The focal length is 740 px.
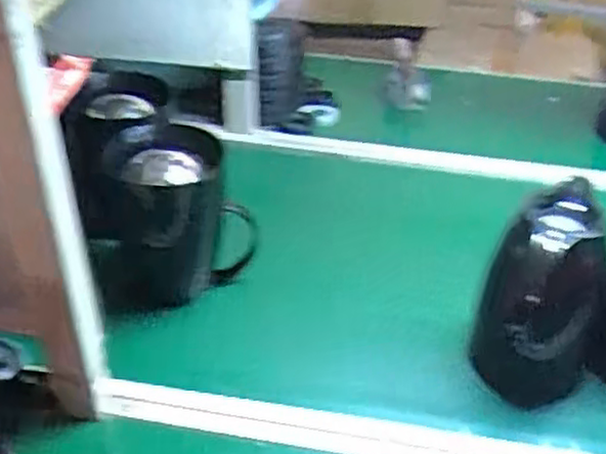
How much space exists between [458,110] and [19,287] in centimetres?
77.1

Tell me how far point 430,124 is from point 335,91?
180 mm

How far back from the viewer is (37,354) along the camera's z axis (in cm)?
76.0

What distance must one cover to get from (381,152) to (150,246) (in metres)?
0.392

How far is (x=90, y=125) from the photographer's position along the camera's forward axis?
0.870m

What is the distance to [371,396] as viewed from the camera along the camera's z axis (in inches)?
31.13

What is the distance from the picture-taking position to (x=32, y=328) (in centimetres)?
72.2

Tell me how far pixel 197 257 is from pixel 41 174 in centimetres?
30.1

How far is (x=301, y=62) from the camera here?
3.669 feet

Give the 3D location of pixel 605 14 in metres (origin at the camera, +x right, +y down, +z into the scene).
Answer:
(0.884, -0.621, 2.135)

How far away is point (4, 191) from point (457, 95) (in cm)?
77.9

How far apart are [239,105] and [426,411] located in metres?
0.568

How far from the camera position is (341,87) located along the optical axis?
46.00 inches

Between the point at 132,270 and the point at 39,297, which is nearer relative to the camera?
the point at 39,297

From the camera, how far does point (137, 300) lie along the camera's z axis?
0.946 m

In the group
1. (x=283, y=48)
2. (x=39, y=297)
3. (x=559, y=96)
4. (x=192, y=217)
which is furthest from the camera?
(x=559, y=96)

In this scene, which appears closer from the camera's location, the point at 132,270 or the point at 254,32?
the point at 132,270

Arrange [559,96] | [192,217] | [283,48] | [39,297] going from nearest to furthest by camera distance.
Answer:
[39,297]
[192,217]
[283,48]
[559,96]

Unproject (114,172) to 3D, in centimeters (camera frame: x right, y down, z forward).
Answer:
(-20.0, -5.8, 79.1)

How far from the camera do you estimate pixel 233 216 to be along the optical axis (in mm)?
807

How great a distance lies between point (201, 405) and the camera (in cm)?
73.7

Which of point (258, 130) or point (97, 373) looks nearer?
point (97, 373)

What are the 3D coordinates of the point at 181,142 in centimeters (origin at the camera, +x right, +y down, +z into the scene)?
(-12.9, -9.0, 79.5)
